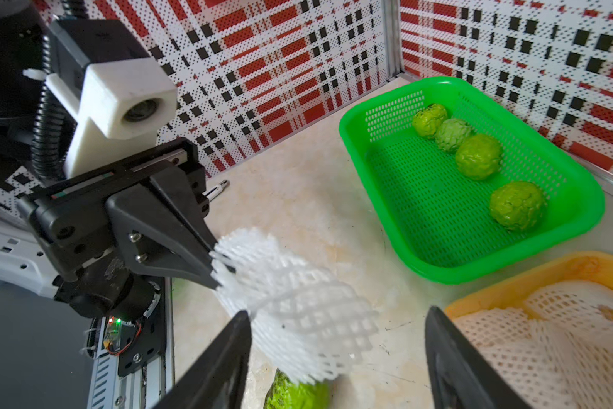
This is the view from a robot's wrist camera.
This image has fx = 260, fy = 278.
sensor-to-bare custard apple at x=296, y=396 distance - 28.2 centimeters
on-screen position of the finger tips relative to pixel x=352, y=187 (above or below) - below
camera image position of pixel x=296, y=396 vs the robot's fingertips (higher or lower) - lower
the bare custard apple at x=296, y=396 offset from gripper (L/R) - left: 4.0 centimeters
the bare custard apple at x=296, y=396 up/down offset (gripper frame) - down: 23.5 centimeters
